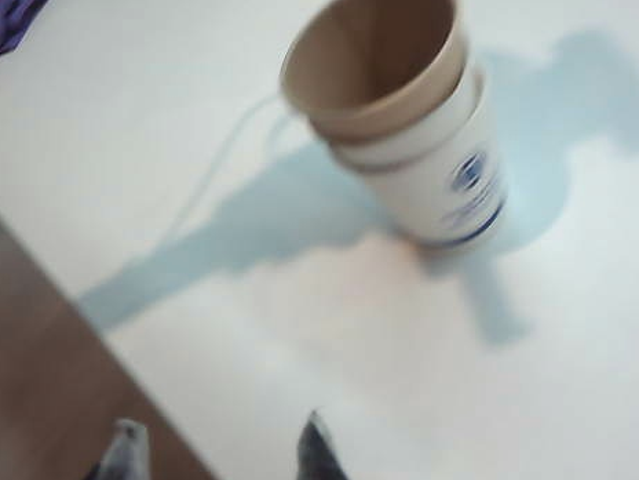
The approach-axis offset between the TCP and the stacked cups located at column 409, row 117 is 154mm.
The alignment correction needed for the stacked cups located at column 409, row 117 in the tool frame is 53mm right and 21mm down.
